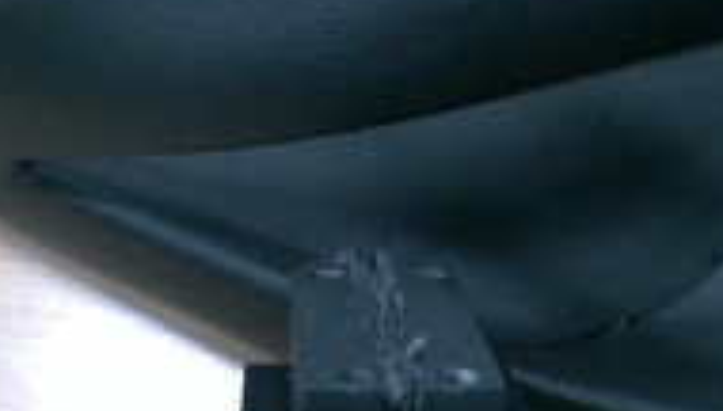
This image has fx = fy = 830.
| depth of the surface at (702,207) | 11.6cm |
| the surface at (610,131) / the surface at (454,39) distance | 5.4cm |
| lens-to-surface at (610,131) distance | 12.9cm |
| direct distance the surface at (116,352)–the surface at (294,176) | 4.4cm |
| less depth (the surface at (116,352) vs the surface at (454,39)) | the surface at (454,39) |
